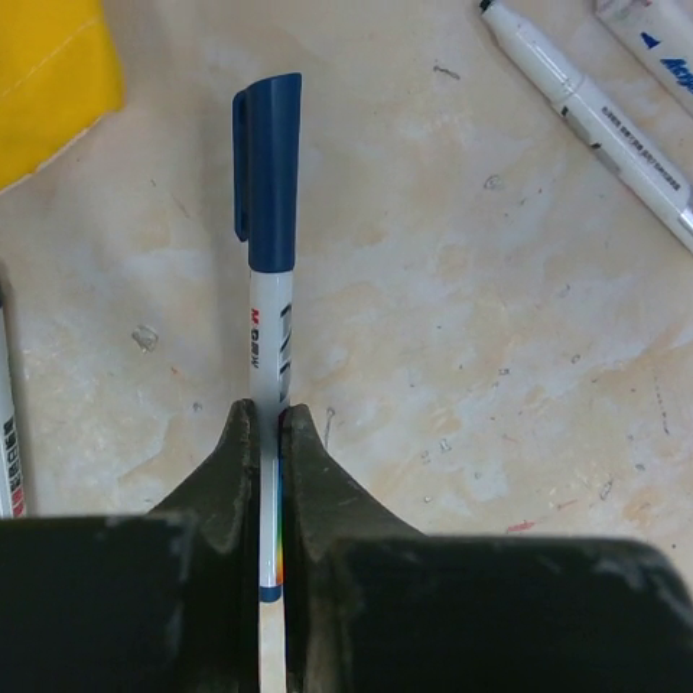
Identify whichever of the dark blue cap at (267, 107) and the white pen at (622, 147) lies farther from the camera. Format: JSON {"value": "white pen"}
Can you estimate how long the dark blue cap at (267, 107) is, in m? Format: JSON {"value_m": 0.040}
